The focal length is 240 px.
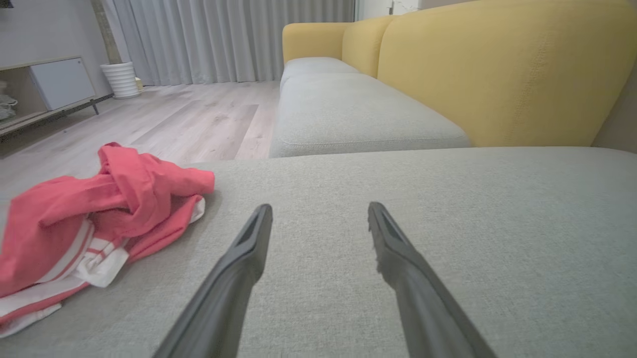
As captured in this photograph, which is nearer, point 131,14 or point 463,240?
point 463,240

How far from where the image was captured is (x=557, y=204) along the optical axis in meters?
0.31

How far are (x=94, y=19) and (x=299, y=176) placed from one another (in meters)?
3.73

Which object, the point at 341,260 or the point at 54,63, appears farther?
the point at 54,63

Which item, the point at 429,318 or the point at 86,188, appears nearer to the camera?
the point at 429,318

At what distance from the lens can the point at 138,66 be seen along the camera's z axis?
3.31 m

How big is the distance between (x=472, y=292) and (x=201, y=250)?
269mm

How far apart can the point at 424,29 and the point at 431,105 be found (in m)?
0.34

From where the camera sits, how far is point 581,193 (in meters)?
0.33

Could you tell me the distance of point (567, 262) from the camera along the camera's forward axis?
0.23 m

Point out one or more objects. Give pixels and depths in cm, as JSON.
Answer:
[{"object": "wooden floor", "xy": [189, 114], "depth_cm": 213.1}]

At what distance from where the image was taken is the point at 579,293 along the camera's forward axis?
0.21 m

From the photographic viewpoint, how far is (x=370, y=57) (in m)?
1.63

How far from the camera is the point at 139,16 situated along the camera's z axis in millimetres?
3028

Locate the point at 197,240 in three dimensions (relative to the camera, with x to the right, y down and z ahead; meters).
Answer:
(-0.138, 0.057, 0.274)

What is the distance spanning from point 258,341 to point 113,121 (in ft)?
8.46

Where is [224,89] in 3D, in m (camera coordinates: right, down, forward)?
(-1.212, -1.301, 3.101)

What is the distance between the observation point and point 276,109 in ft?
7.34
